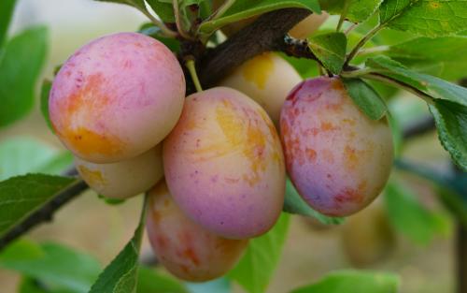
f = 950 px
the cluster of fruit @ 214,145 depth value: 31.0 cm
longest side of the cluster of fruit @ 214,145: 11.2 cm
